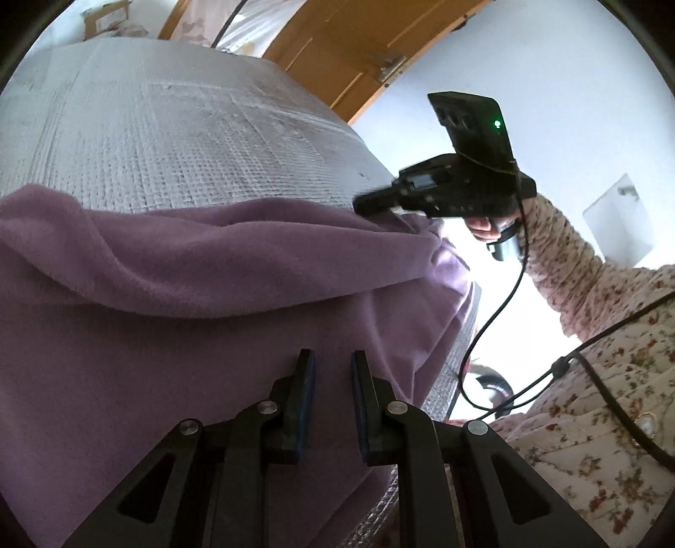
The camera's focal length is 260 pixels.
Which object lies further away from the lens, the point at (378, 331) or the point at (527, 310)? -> point at (527, 310)
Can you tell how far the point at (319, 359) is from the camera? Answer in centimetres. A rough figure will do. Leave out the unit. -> 12
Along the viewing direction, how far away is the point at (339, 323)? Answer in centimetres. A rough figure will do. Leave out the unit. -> 13
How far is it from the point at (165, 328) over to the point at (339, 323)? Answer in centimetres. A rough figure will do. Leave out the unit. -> 8
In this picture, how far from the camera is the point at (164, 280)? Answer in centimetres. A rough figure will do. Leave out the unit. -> 9
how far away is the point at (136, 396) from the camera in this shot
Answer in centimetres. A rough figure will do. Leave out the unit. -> 7
